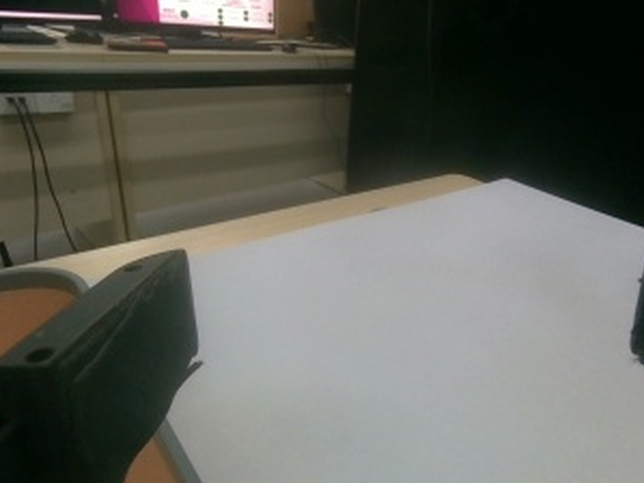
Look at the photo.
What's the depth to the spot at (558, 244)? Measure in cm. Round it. 54
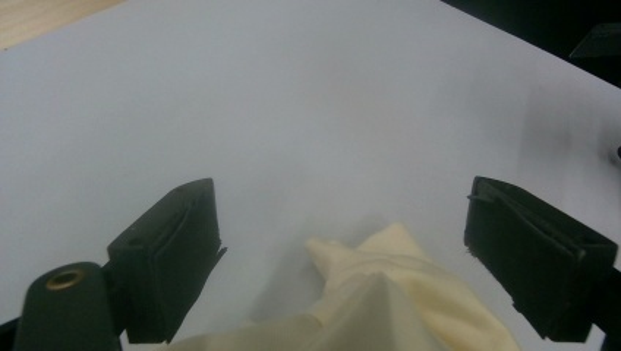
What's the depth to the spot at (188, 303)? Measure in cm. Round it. 8
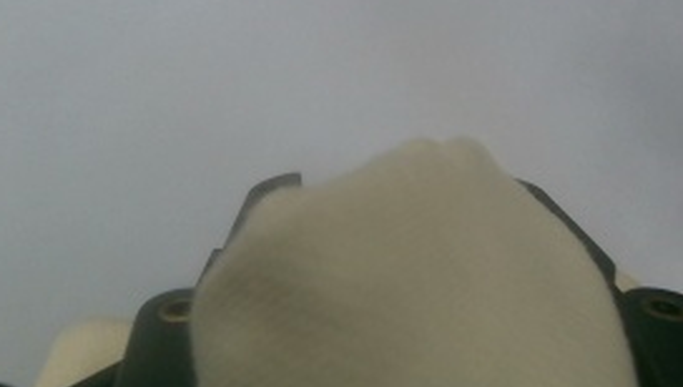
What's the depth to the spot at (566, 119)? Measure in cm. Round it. 30
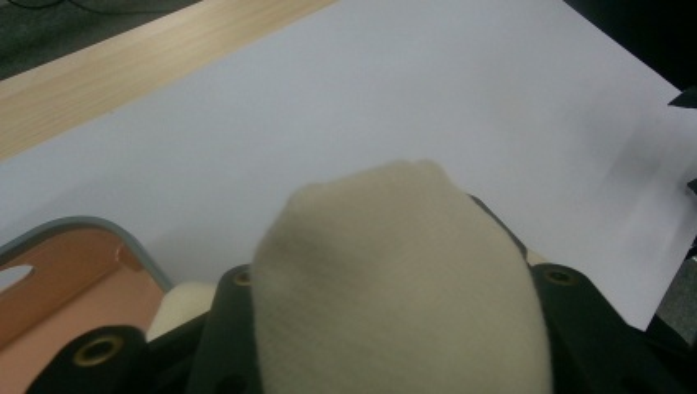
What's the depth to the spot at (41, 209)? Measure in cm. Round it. 29
